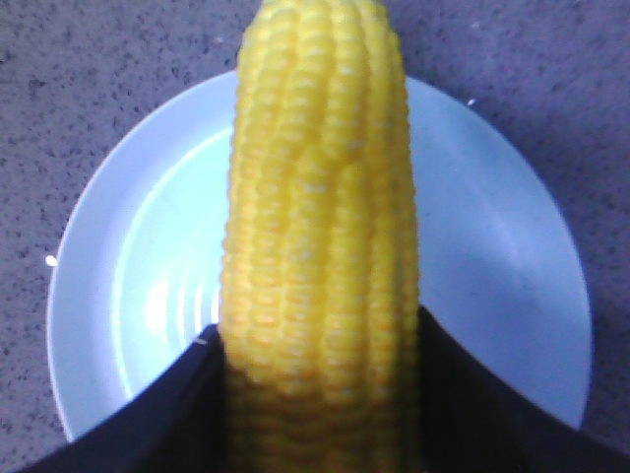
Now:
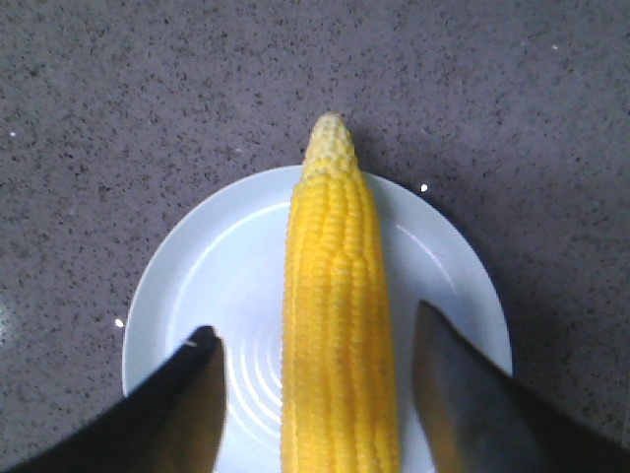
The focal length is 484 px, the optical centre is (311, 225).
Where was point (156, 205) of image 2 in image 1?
[104, 108]
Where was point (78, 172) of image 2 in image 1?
[2, 60]
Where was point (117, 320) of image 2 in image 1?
[49, 257]
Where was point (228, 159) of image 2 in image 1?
[205, 50]
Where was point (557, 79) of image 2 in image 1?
out of view
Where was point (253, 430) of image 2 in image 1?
hidden
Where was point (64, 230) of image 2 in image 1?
out of view
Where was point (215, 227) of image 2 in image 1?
[182, 139]
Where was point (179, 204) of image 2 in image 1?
[136, 108]
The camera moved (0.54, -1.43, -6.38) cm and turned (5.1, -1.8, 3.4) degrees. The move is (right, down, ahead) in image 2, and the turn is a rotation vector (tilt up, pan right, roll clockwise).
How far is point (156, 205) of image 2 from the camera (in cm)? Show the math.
Match in image 1: (104, 108)
Lens distortion: small
Corrected for the turn = (104, 108) rotated by (-5.1, 1.8, -3.4) degrees = (120, 166)
Shift in y = 166 − 205 = -39 px
Pixels from centre = 166 − 225 = -59 px
Depth = (focal length × move down − pixels from centre × move ahead) ÷ shift = (484 × (-1.43) − (-59) × (-6.38)) ÷ (-39) = (-692.12 − 376.42) ÷ (-39) = -1068.54 ÷ (-39) = 27.4 cm
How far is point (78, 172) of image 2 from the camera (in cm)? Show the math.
Match in image 1: (2, 60)
Lens distortion: small
Corrected for the turn = (2, 60) rotated by (-5.1, 1.8, -3.4) degrees = (22, 127)
Shift in x = 22 − 78 = -56 px
Pixels from centre = 22 − 311 = -289 px
Depth = (focal length × move right − pixels from centre × move ahead) ÷ shift = (484 × 0.54 − (-289) × (-6.38)) ÷ (-56) = (261.36 − 1843.82) ÷ (-56) = -1582.46 ÷ (-56) = 28.3 cm
